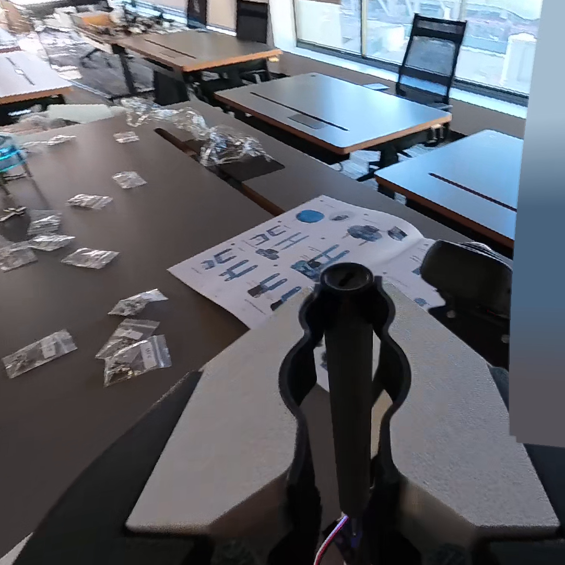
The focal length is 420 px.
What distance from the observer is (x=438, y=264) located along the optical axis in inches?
8.15

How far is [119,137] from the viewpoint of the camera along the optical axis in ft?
3.314

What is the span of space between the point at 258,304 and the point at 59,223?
1.309 ft

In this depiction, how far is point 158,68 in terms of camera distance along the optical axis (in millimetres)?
3471

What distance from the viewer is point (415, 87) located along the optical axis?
2.774 m

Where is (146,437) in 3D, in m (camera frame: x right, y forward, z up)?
(-0.024, 0.081, -0.030)

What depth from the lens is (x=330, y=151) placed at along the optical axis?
6.797 feet

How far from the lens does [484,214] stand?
1382 mm

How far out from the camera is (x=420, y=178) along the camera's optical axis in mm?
1645

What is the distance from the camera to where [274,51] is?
319.1 centimetres

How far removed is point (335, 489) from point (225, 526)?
28.1 centimetres

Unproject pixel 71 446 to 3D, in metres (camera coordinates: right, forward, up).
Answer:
(-0.175, 0.383, -0.143)

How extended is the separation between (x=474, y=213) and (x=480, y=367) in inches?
57.66

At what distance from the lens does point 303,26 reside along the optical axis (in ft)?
17.352

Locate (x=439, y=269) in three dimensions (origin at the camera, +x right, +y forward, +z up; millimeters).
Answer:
(82, 206, 6)
